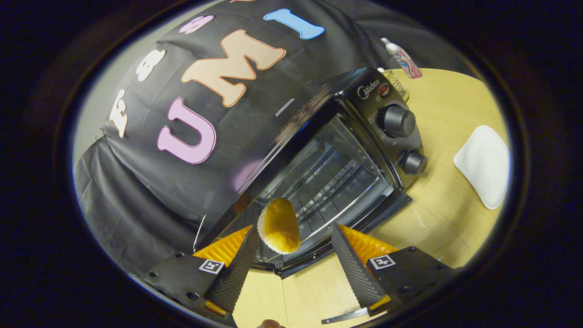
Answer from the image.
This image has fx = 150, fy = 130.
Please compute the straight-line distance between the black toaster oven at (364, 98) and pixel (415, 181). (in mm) approx. 186 mm
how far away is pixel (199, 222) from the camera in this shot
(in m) approx. 0.732 m
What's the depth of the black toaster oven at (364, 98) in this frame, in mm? approx. 96 mm
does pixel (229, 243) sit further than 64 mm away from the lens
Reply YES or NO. YES
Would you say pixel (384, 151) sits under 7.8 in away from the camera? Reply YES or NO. YES
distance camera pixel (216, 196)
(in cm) approx. 69.5 cm
